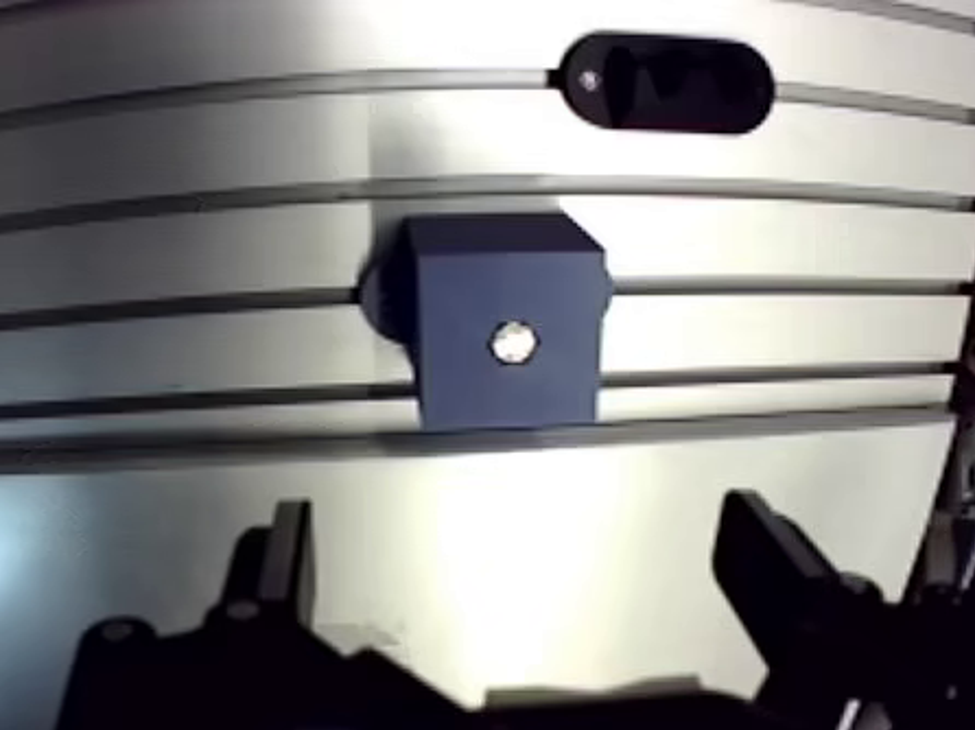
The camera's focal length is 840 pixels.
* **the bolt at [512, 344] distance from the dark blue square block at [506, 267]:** 3.1 centimetres
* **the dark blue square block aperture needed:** 7.5 centimetres
